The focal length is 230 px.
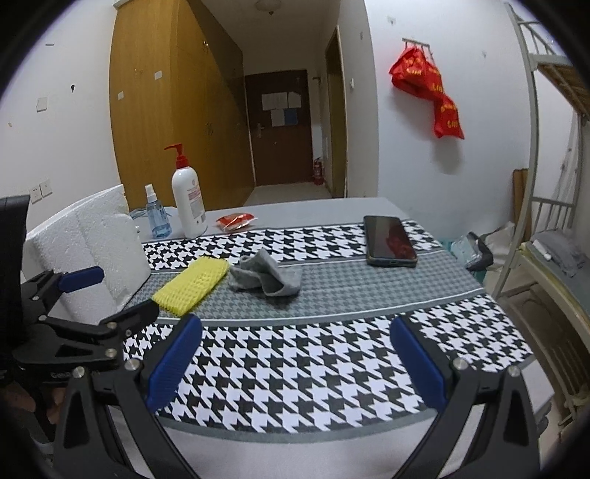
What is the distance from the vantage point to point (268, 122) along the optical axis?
10.925ft

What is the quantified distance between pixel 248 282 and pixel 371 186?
1.362 metres

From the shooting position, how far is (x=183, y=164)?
1.262 feet

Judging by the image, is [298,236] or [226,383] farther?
[298,236]

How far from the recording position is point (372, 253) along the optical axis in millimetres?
315

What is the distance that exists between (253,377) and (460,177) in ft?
5.577

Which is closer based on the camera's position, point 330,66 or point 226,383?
point 226,383

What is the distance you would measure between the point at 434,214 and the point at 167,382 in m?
1.678

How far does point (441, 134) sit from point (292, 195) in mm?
2434

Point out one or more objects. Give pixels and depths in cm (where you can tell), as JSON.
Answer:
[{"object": "yellow foam net sleeve", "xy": [193, 285]}, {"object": "red packet", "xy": [236, 220], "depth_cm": 43.9}, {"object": "white pump bottle", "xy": [187, 199], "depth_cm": 39.9}, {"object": "small blue spray bottle", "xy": [158, 216], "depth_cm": 44.6}, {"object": "crumpled grey cloth", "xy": [264, 273], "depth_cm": 25.7}, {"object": "black phone", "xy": [388, 241], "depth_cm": 34.0}]

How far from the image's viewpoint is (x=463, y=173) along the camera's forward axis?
119.5 cm

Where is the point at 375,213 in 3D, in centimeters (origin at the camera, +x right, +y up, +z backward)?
(18.0, 8.3, -47.8)

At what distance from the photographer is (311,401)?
0.153 meters

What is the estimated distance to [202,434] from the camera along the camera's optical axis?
0.407 feet

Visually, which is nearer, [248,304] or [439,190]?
[248,304]

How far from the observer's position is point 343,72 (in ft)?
4.985

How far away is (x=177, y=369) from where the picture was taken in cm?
7.7

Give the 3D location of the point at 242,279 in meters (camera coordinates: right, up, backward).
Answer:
(-0.066, -0.036, -0.277)
